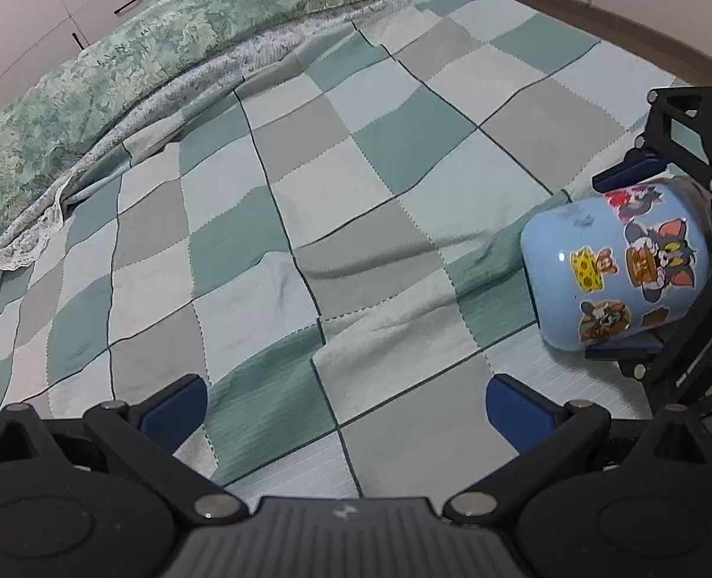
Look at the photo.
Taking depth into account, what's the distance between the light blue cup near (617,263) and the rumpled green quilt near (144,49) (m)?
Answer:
Roughly 0.692 m.
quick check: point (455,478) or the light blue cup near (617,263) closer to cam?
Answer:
The light blue cup near (617,263).
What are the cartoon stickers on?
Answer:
The cartoon stickers are on a light blue, rounded object that looks like a cup.
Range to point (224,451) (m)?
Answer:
Roughly 0.267 m.
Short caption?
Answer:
Robot grippers over a checked bedspread
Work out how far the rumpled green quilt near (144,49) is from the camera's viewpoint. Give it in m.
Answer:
Roughly 0.556 m.
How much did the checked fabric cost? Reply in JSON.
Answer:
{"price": null, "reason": "can't tell from the photo"}
